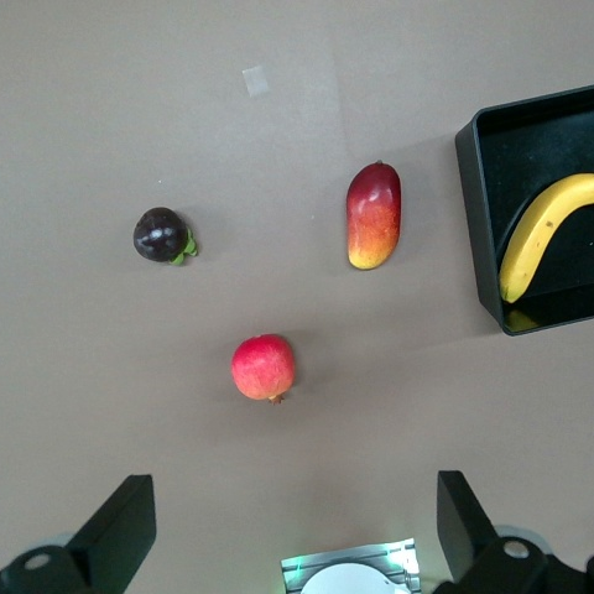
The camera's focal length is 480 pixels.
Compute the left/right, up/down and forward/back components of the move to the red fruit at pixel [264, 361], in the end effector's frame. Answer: left: 67 mm / down: 42 mm / forward: 396 mm
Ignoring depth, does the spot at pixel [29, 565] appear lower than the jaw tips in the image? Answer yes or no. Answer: yes
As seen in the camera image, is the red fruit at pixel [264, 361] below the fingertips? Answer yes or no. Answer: no
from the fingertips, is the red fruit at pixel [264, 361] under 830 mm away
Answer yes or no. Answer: yes
